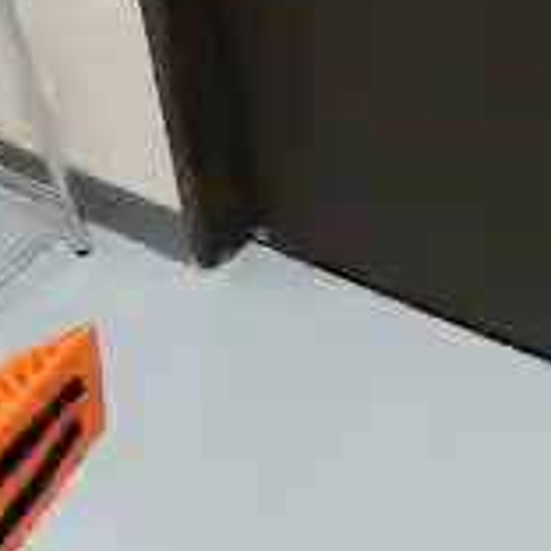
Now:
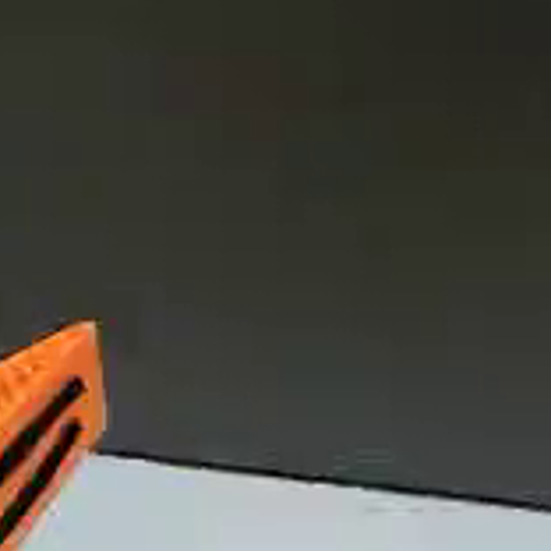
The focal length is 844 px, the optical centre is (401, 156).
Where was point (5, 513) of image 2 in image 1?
on the gripper
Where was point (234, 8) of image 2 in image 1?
out of view
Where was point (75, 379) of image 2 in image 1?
on the gripper
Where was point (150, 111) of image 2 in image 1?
out of view
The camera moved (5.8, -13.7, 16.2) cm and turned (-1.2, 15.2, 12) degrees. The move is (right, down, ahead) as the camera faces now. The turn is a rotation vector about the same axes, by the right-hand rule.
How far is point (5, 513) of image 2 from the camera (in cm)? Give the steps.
Same point in image 1: it moves with the camera, so can't triangulate
Depth ≈ 15.0 cm
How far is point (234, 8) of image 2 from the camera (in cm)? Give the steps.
Same point in image 1: out of view, so can't triangulate
Depth ≈ 58.9 cm
